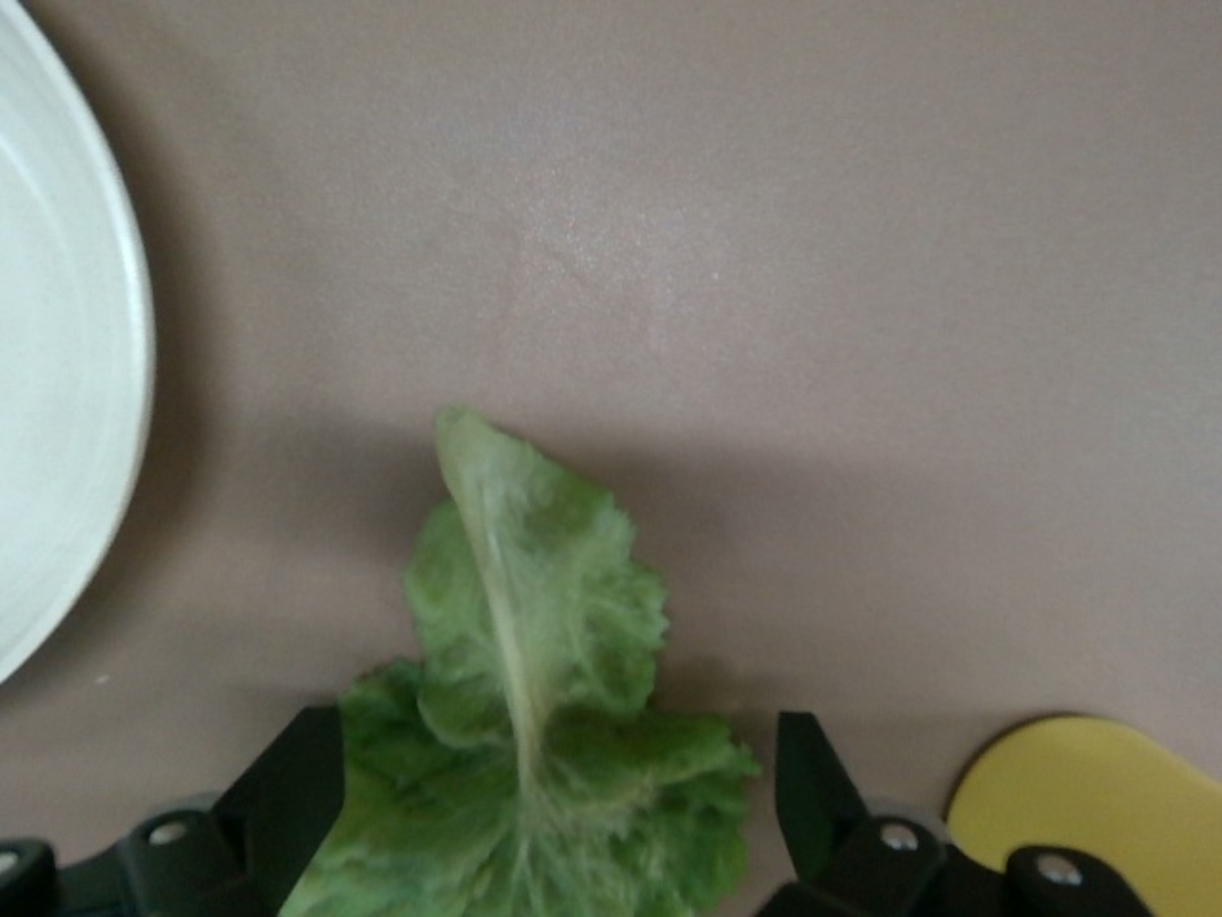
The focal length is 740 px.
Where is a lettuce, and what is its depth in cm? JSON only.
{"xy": [520, 782], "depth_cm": 17.1}
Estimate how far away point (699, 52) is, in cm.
17.0
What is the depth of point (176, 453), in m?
0.177
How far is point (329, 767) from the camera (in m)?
0.145
